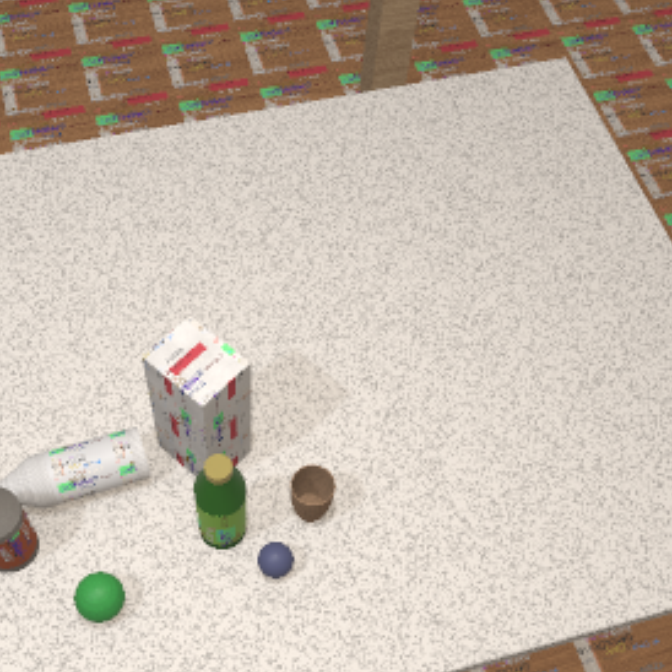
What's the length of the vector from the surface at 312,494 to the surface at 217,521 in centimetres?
16
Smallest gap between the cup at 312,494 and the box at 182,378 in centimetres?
8
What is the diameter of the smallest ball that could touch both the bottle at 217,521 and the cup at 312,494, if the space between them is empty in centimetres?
5
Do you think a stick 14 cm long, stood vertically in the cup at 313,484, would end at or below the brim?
no
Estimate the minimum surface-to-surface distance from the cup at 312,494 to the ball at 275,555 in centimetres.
4
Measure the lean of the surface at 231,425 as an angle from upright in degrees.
0
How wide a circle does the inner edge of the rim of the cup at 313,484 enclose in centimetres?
5
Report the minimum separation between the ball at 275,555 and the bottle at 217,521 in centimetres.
3
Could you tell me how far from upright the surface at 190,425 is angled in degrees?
0
